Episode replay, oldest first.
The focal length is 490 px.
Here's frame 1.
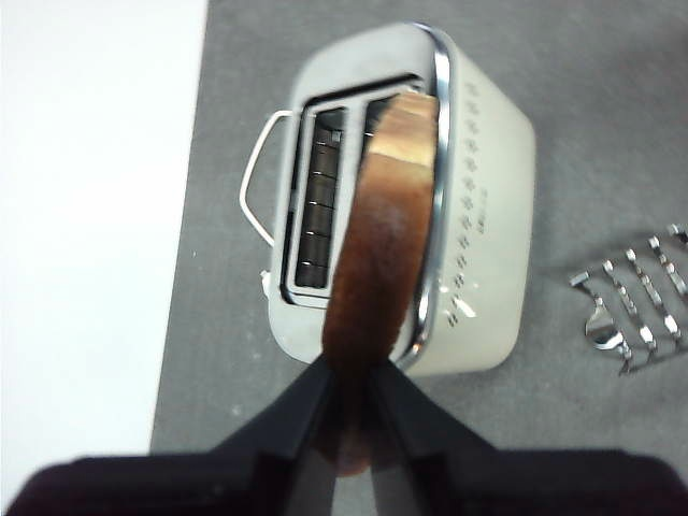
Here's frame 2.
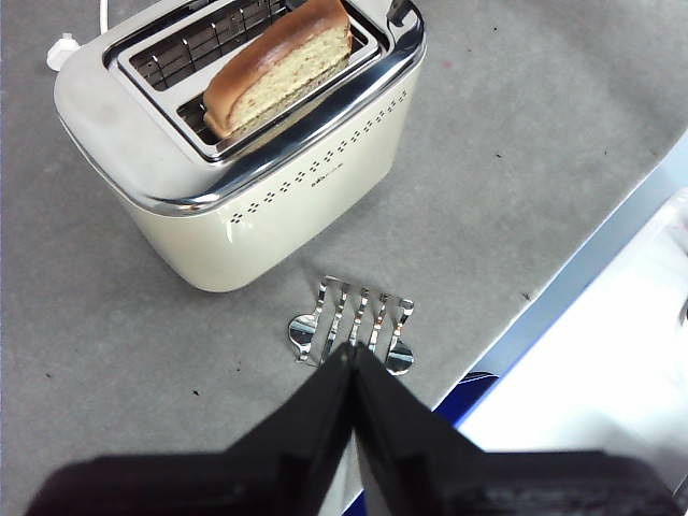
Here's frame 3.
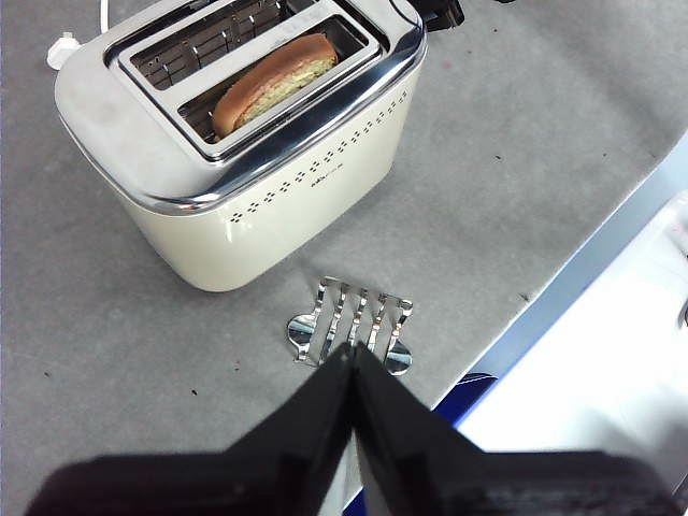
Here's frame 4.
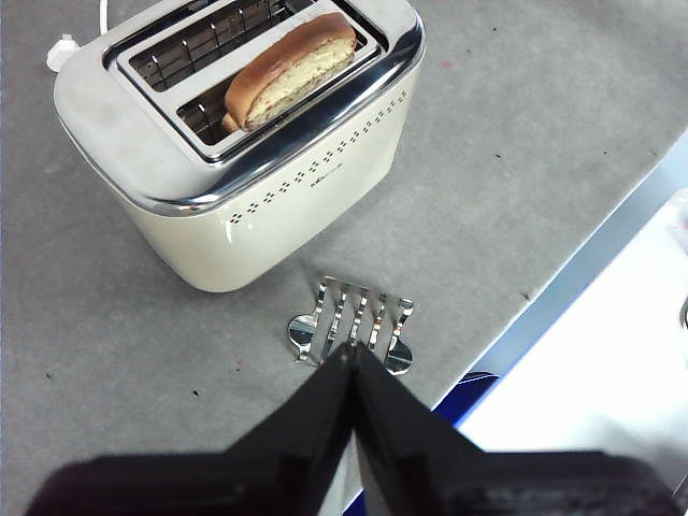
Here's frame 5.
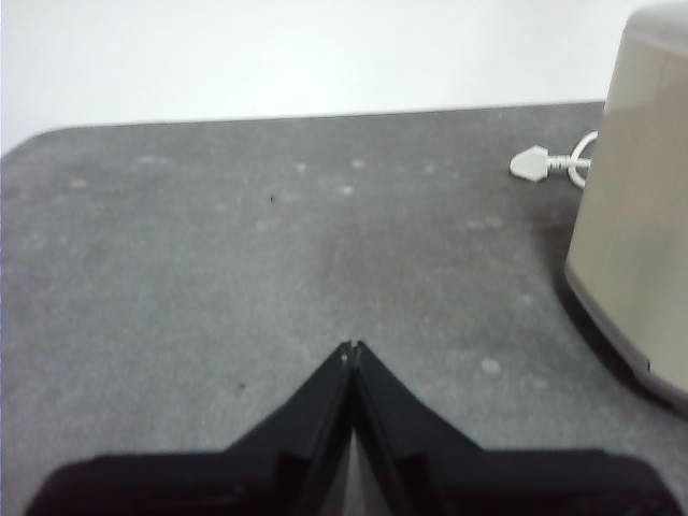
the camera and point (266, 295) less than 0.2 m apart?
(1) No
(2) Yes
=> 1
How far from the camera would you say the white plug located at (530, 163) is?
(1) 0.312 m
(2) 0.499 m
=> 2
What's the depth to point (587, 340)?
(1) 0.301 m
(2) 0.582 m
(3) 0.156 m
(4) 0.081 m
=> 1
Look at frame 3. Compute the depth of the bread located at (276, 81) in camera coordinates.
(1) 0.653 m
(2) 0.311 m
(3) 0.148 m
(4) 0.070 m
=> 2
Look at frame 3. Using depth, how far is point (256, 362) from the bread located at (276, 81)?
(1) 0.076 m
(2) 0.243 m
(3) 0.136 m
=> 2
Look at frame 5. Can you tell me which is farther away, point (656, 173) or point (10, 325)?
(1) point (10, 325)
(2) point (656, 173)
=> 1
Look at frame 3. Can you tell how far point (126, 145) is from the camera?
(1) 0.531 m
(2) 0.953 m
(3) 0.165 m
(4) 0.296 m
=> 4
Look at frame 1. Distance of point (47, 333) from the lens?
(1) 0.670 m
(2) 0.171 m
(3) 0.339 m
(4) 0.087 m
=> 1
